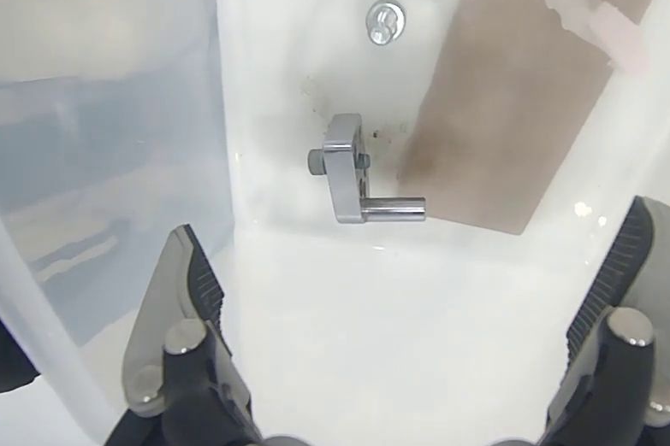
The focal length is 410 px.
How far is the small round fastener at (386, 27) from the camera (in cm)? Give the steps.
Physical span ≈ 1.4 cm
Endpoints: (381, 0), (390, 43)
Span in pixels = √((390 - 381)² + (43 - 0)²) = 44 px
Depth = focal length × physical span / span in pixels = 410 × 1.4 / 44 = 13.0 cm
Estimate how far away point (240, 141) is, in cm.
16.5
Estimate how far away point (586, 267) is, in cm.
20.6
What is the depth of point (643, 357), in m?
0.074
